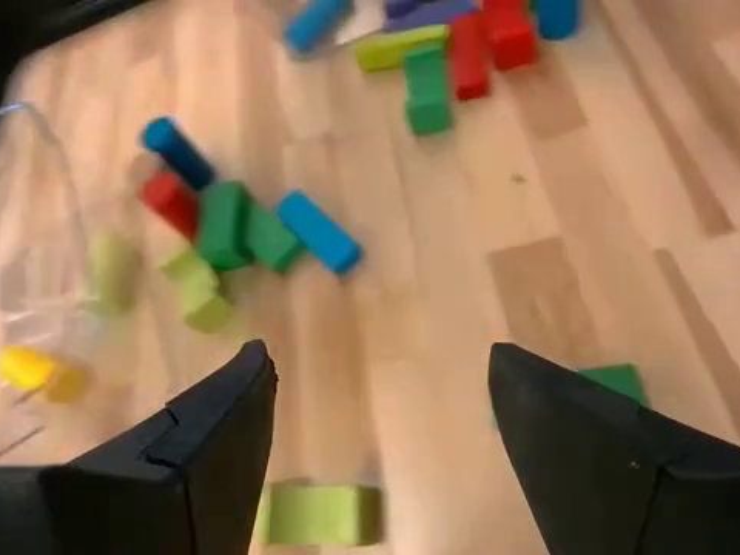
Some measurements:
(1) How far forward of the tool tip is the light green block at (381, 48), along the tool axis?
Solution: 0.343m
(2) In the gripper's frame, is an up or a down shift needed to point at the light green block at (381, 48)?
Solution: up
